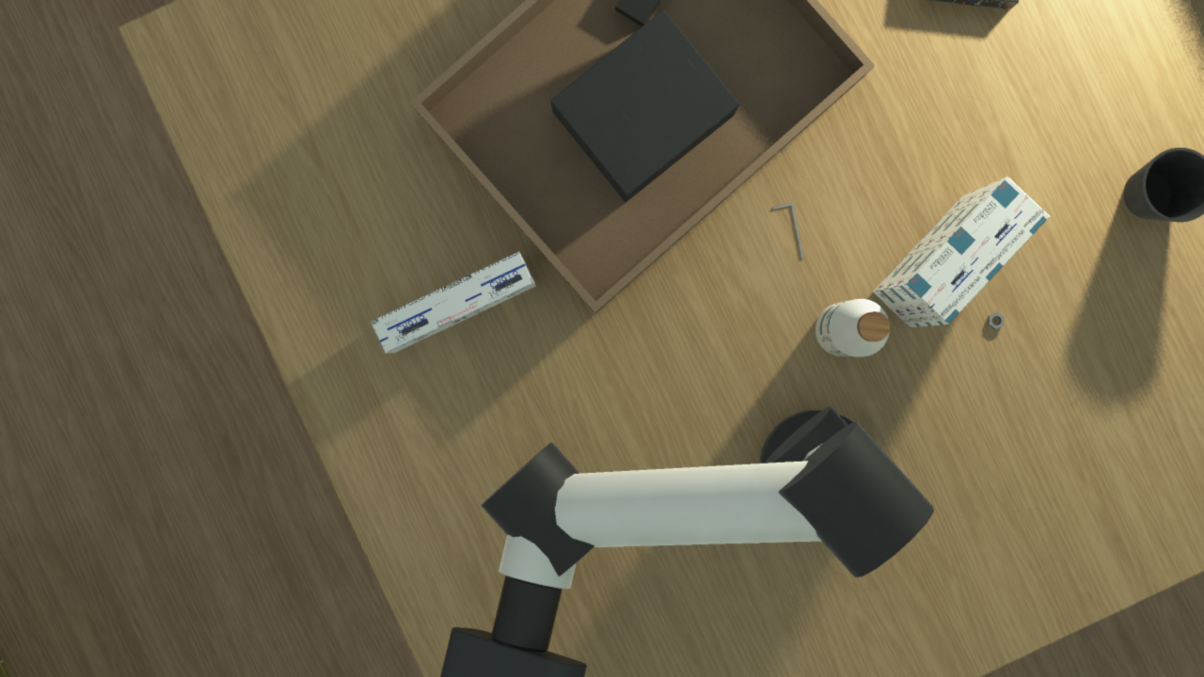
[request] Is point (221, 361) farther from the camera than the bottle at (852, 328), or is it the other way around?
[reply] Point (221, 361)
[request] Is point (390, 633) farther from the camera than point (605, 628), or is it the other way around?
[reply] Point (390, 633)
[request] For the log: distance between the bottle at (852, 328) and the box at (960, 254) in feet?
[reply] 0.4 ft
